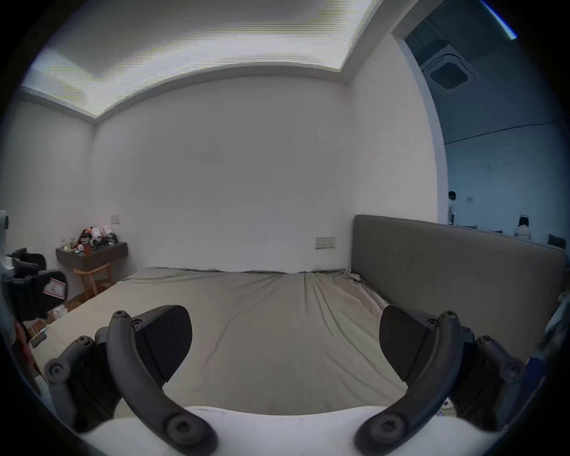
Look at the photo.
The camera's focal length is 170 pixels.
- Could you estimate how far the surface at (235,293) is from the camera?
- approx. 102.8 cm
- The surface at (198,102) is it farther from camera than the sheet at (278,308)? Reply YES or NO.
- YES
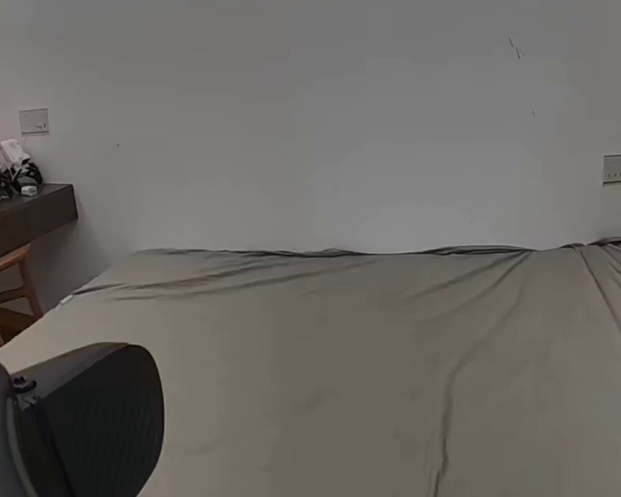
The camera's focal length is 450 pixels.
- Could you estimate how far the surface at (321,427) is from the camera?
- approx. 76.4 cm
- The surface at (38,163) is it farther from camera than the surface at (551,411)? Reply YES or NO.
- YES
